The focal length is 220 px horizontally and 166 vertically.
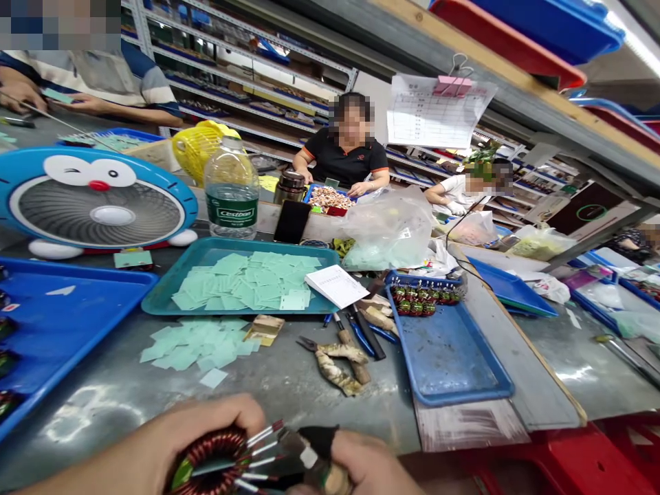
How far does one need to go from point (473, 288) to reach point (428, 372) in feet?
1.063

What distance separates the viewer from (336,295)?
0.474 m

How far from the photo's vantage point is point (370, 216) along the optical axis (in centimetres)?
55.8

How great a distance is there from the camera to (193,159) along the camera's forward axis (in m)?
0.646

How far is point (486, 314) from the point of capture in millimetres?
518

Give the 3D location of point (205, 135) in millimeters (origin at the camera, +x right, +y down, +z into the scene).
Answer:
(-312, -387, 630)

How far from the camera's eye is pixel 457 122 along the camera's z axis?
10.65 inches

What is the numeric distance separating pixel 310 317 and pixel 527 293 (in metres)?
0.822

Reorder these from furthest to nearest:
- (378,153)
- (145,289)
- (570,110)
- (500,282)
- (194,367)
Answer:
(378,153)
(500,282)
(145,289)
(194,367)
(570,110)

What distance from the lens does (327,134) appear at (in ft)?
3.897

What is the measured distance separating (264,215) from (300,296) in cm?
33.6

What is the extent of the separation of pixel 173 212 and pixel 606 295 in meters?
1.669

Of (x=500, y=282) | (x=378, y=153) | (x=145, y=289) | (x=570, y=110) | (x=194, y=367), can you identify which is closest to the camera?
(x=570, y=110)

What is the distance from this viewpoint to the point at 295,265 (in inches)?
22.80

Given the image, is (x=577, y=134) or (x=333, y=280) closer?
(x=577, y=134)

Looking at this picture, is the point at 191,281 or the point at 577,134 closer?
the point at 577,134

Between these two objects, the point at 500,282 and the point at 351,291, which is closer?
the point at 351,291

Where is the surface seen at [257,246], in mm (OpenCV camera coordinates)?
(-183, -4, 617)

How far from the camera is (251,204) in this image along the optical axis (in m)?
0.544

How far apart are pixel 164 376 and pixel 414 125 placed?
1.932ft

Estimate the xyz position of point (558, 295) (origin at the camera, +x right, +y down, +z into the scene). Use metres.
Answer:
(0.966, 0.274, 0.761)

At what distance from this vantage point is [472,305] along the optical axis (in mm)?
569

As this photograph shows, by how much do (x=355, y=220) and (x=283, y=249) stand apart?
8.64 inches
